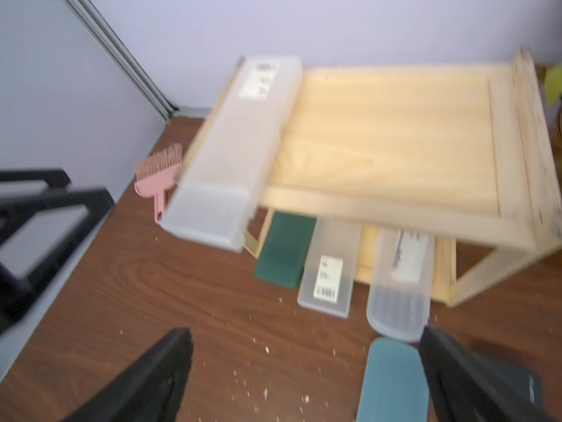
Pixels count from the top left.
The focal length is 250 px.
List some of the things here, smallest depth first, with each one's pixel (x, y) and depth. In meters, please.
clear plastic box: [214, 203]; 0.226 m
teal case: [395, 388]; 0.309 m
clear plastic box: [397, 309]; 0.332 m
clear plastic box: [326, 286]; 0.352 m
pink comb: [155, 174]; 0.609 m

